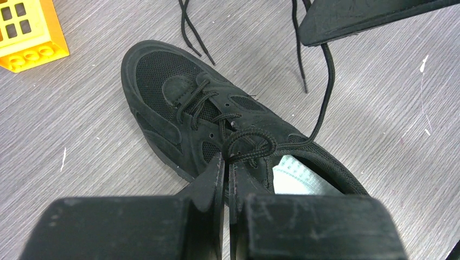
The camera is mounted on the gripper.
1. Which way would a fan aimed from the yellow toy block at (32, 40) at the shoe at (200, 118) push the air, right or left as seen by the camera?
right
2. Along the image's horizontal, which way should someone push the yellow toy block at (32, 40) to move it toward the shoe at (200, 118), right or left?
right
